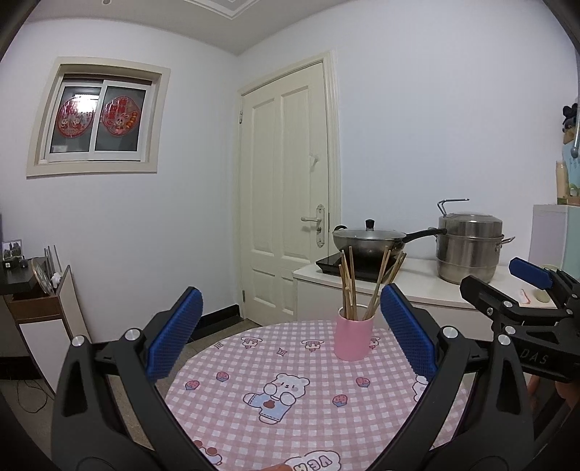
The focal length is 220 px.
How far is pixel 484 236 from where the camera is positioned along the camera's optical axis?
52.6cm

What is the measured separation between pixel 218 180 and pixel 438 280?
5.464 ft

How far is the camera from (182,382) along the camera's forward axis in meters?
0.31

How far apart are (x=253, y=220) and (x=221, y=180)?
0.45 meters

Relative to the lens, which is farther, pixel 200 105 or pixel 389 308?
pixel 200 105

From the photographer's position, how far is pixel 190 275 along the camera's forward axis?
1593 mm

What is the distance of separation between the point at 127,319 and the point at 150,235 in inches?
25.75

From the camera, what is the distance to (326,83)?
1.21m

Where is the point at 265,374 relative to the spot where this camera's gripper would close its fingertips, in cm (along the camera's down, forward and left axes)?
(26.8, 24.2, 5.3)

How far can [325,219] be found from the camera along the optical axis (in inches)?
51.62

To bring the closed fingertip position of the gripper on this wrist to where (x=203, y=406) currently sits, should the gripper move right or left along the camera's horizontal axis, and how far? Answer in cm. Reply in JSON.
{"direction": "left", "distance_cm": 15.1}

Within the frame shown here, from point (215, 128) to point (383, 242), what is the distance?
5.228ft

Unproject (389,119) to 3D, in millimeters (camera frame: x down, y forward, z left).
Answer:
(-551, 1014, -514)

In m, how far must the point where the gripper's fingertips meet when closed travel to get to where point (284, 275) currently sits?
1.48

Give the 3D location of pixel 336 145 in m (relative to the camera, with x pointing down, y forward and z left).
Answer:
(-0.451, 1.223, -0.258)

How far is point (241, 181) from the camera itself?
1.78 metres

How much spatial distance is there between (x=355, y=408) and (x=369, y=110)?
1277 millimetres

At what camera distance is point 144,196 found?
1.30m

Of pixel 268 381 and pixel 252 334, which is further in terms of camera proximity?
pixel 252 334

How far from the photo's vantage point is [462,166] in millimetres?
809

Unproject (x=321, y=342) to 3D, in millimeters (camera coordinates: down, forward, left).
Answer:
(291, 489, -71)

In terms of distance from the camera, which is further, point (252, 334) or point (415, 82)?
point (415, 82)

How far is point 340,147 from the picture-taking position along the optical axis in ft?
3.98

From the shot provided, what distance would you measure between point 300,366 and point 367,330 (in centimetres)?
15.9

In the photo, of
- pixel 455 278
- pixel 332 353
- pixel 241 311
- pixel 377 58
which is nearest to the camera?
pixel 332 353

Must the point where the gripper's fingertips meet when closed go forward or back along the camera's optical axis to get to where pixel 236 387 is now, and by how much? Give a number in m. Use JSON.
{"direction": "forward", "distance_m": 0.198}

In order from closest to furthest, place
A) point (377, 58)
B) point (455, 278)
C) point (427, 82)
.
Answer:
point (455, 278) → point (427, 82) → point (377, 58)
